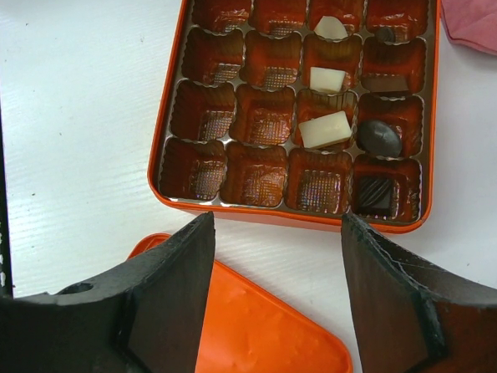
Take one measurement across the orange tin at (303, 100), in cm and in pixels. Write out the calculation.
True span ≈ 18.4 cm
Edges: (162, 94), (435, 106)
Span in pixels = √((435 − 162)² + (106 − 94)²) = 273 px
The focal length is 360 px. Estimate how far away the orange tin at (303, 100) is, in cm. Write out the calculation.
Distance from the camera = focal length × true span / span in pixels = 360 × 18.4 / 273 = 24.3 cm
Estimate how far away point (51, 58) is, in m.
0.336
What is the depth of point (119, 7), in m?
0.339
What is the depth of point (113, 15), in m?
0.338
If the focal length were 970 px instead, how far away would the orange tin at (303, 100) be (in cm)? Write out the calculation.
Distance from the camera = focal length × true span / span in pixels = 970 × 18.4 / 273 = 65.4 cm
